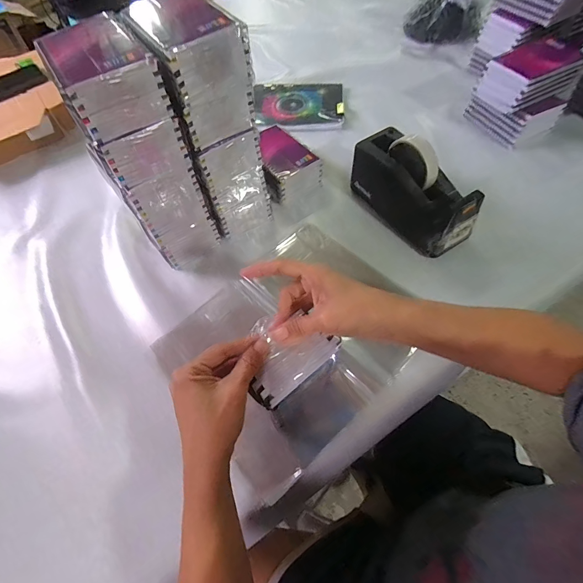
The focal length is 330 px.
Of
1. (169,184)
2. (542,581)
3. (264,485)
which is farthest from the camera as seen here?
(169,184)

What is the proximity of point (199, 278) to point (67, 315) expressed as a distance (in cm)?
20.9

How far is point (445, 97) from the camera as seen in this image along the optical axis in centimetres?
71.8

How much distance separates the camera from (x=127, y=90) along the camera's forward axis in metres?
0.319

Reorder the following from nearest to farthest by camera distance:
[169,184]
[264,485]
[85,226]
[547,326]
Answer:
[547,326], [264,485], [169,184], [85,226]

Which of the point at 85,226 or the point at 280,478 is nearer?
the point at 280,478

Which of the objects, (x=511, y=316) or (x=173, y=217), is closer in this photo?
(x=511, y=316)

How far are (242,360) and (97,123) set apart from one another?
0.900 feet

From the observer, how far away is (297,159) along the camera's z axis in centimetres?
55.9

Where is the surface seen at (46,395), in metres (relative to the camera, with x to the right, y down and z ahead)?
(-0.331, 0.139, 0.429)

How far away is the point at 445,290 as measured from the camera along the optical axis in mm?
487

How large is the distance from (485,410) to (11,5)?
2.387 m

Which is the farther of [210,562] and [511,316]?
[511,316]

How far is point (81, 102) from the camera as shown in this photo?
0.303 metres

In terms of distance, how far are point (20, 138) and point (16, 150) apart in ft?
0.085

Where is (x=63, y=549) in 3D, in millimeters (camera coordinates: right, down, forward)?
(-247, 279, 345)

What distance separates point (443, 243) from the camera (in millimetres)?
480

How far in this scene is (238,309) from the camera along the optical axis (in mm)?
483

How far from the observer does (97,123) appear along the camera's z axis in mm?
321

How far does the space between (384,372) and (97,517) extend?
37.1cm

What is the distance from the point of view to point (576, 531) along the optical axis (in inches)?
9.28

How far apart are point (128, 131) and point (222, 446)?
1.074ft

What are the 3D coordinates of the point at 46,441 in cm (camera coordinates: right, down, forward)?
(-30.9, 18.9, 40.1)
